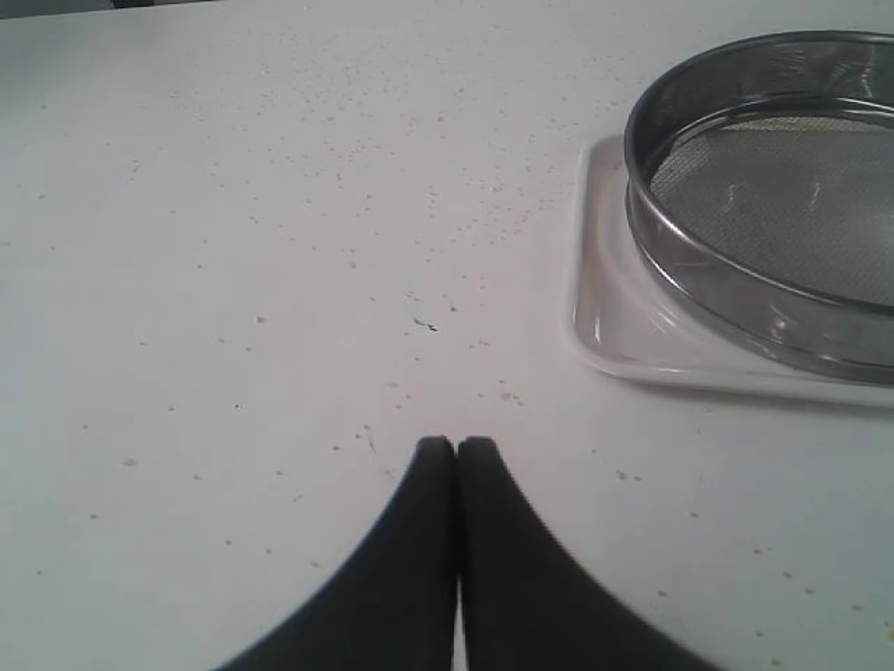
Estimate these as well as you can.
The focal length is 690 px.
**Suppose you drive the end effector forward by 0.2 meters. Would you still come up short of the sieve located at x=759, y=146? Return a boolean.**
true

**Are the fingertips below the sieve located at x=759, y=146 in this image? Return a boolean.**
true

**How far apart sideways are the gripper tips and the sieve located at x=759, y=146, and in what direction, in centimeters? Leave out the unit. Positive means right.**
17.8

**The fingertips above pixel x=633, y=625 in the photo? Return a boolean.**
true

